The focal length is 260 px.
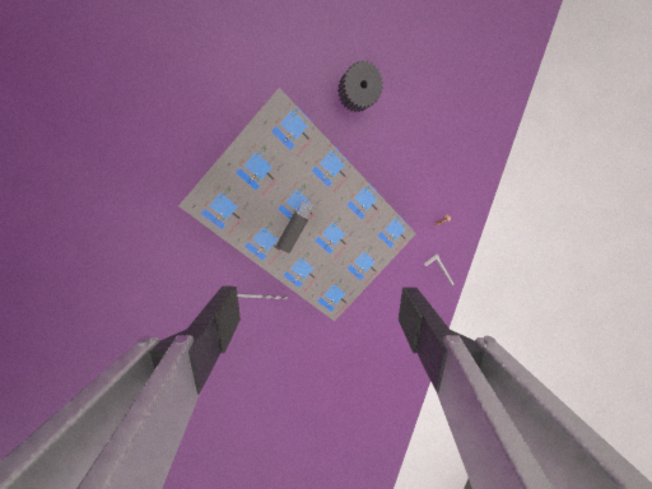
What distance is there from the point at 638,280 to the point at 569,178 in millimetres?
1133

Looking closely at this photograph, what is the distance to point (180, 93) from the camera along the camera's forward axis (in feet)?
0.786

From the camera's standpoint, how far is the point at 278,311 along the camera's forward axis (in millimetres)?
322

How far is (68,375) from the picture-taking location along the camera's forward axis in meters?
0.287

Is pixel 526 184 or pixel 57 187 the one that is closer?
pixel 57 187

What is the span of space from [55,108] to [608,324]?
2975 millimetres

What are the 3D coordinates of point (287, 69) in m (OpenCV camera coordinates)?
(-0.038, -0.171, 0.253)

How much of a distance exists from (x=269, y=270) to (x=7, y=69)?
0.271m

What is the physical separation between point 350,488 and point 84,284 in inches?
19.93

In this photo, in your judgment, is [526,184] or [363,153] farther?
[526,184]

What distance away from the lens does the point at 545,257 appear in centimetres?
160.9

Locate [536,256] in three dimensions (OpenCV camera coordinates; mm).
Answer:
(1298, 75, 1590)

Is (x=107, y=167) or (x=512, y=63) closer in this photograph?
(x=107, y=167)

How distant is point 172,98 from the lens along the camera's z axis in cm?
24.0

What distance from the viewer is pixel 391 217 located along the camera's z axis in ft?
0.957

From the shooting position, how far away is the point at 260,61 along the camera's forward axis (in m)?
0.246

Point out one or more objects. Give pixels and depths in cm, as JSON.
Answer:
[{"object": "book", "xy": [275, 191], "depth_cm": 25.7}, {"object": "hex key", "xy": [441, 265], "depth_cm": 35.0}, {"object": "gear", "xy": [353, 89], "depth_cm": 24.9}, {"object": "plug", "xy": [294, 227], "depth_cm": 25.6}]

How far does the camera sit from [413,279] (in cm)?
35.2
